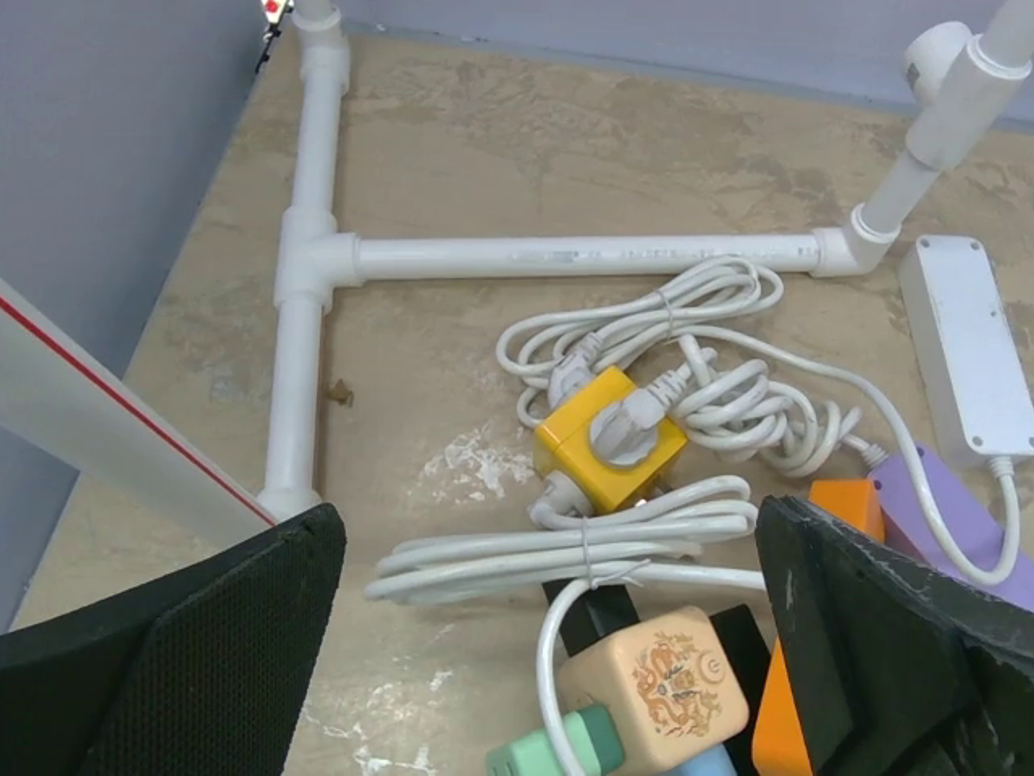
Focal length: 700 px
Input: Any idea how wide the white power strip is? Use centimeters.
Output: 5.8
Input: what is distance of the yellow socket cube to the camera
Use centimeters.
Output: 35.3
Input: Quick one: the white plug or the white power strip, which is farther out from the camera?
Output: white power strip
